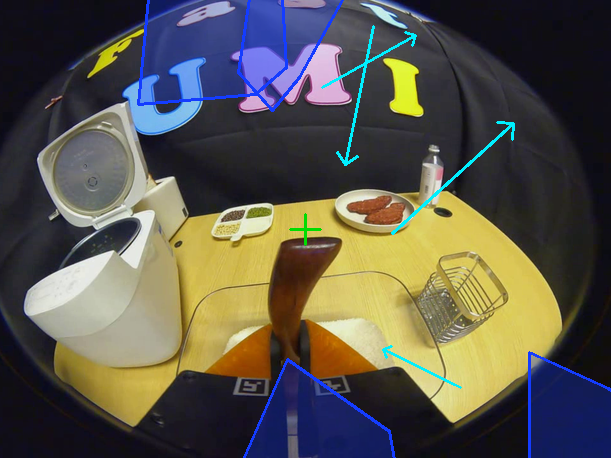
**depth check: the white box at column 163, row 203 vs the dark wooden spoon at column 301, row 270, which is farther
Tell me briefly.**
Farther: the white box

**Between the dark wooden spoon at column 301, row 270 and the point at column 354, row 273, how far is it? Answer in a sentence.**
My estimate is 25.6 cm.

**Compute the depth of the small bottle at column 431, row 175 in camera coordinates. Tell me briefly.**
Approximately 44.4 cm.

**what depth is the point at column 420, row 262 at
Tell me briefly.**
32.3 cm or so.

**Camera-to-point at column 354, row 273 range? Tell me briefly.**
Estimated at 32.2 cm.

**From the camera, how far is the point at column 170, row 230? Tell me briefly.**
Estimated at 47.7 cm.

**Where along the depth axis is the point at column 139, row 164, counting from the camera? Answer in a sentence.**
I'd say 25.2 cm.

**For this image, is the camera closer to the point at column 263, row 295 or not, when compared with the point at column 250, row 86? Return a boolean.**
True

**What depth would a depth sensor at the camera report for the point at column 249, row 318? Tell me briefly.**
Estimated at 25.4 cm.

